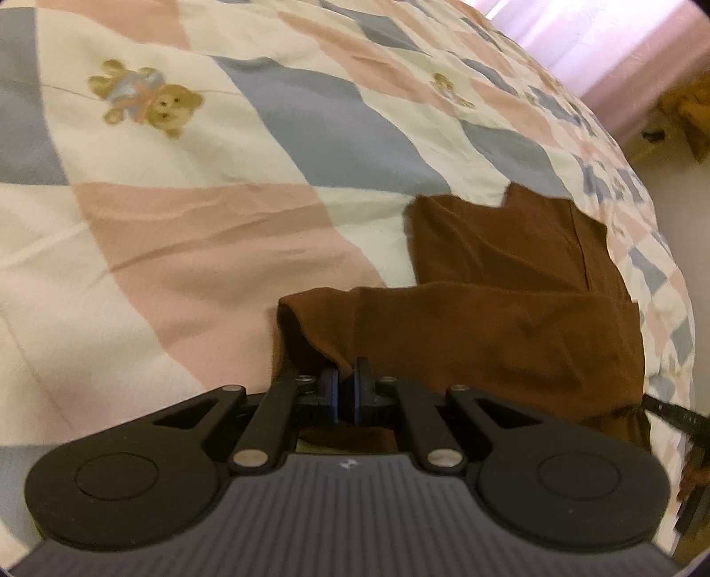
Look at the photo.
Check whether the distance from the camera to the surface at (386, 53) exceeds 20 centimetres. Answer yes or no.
Yes.
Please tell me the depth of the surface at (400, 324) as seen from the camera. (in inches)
I'd estimate 6.6 inches.
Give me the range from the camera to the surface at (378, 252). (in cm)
About 19.1 centimetres from the camera.
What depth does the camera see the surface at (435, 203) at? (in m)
Somewhere near 0.227 metres.
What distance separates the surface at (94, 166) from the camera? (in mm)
I'd estimate 115 millimetres.
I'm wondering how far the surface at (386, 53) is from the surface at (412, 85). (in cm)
Looks like 5.9 centimetres.
